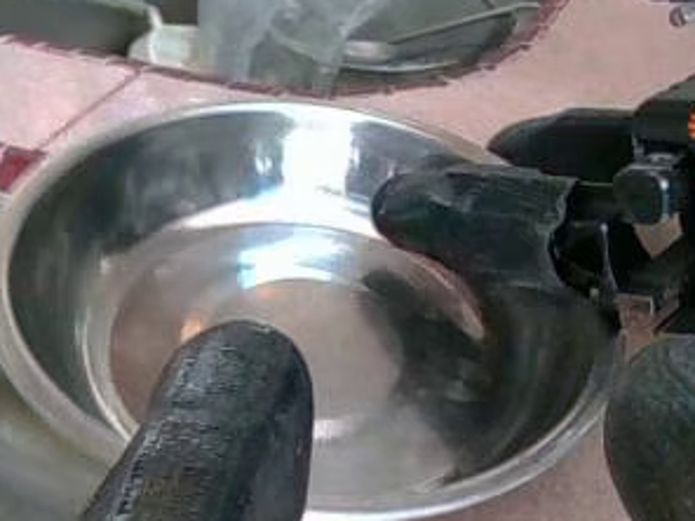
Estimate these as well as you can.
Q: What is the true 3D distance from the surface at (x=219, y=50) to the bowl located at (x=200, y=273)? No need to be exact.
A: 37 centimeters.
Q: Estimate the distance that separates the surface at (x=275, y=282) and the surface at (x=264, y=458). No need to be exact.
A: 21 centimeters.
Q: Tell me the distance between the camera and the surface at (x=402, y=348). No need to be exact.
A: 25 centimeters.
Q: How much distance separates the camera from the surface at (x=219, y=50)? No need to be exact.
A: 62 centimeters.
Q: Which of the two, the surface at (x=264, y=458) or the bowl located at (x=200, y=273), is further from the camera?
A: The bowl located at (x=200, y=273).
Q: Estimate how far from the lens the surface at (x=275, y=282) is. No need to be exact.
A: 28 centimeters.
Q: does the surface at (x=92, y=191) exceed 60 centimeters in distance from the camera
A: Nope.
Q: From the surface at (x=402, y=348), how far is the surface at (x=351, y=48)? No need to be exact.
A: 44 centimeters.
